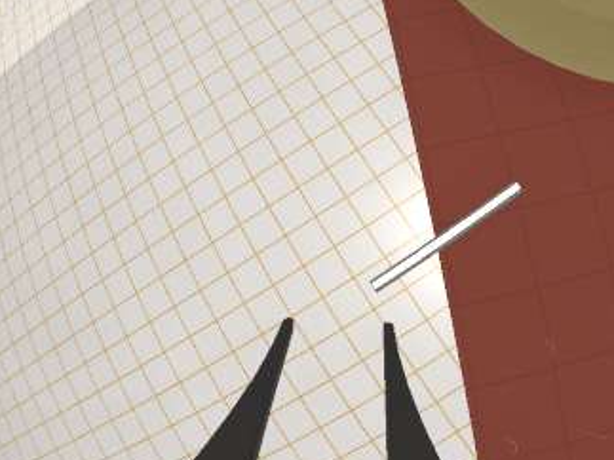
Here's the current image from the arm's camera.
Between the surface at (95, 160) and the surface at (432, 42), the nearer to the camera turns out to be the surface at (432, 42).
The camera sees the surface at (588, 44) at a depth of 5.9 inches.
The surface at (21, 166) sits 8.6 inches from the camera.
